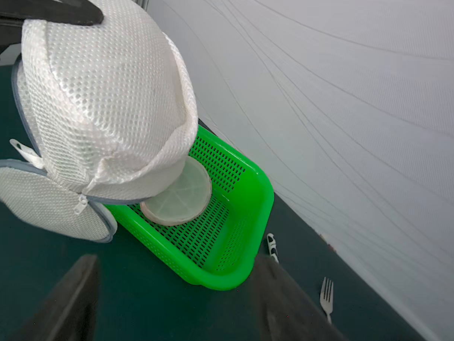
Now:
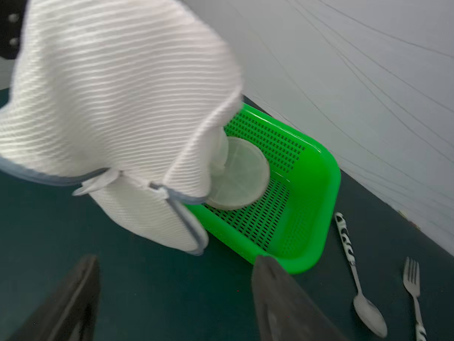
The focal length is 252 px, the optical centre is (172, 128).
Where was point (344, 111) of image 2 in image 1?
[281, 140]
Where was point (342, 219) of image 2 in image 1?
[272, 240]
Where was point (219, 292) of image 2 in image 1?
[151, 311]
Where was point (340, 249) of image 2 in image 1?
hidden
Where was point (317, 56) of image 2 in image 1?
[262, 88]
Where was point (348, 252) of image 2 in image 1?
hidden
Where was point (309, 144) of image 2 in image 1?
[249, 166]
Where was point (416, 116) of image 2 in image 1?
[337, 150]
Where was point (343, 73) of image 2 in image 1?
[282, 105]
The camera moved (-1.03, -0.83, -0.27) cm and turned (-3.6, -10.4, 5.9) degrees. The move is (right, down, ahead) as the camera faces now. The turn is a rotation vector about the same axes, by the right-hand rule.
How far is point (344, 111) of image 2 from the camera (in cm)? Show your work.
Same point in image 1: (281, 140)
Lens distortion: small
Corrected for the turn = (281, 140) rotated by (3.6, 10.4, -5.9) degrees = (341, 110)
Parallax in x = 341 - 344 = -3 px, too small to triangulate
Depth ≈ 55.4 cm
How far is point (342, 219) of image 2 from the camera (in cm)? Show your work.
Same point in image 1: (272, 240)
Lens distortion: small, but non-square pixels can throw off triangulation
Depth ≈ 48.8 cm
